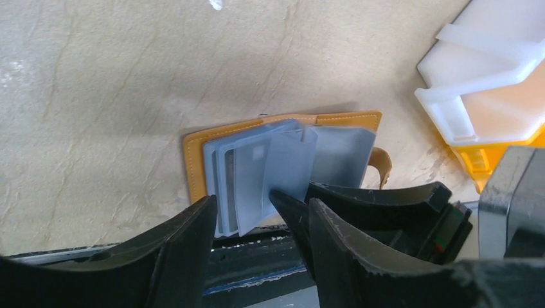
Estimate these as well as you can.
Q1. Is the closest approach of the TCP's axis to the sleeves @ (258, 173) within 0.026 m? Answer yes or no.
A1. no

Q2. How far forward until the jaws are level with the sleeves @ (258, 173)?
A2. 0.051 m

